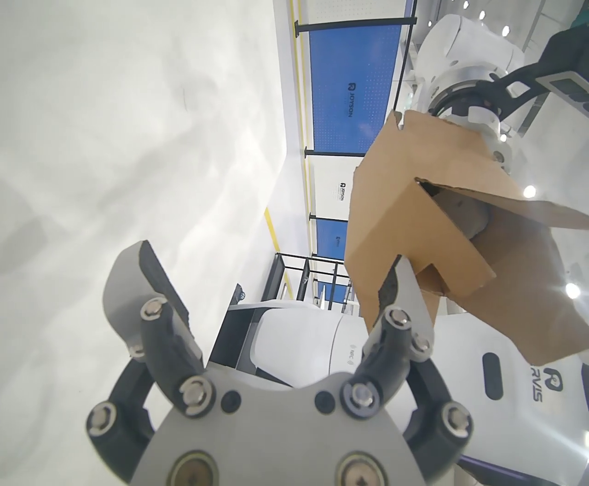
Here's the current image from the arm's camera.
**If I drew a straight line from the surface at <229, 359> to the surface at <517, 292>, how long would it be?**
64.9 cm.

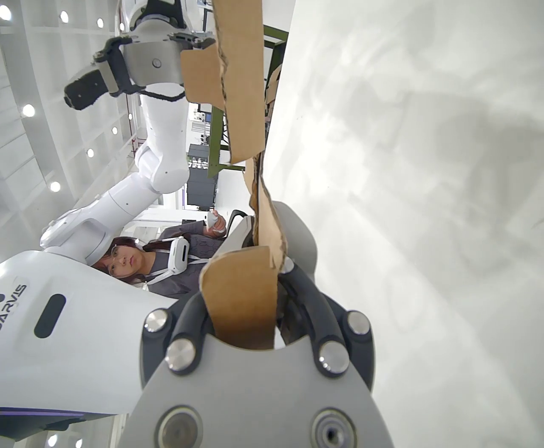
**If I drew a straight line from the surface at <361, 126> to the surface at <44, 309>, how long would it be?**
54.9 cm.

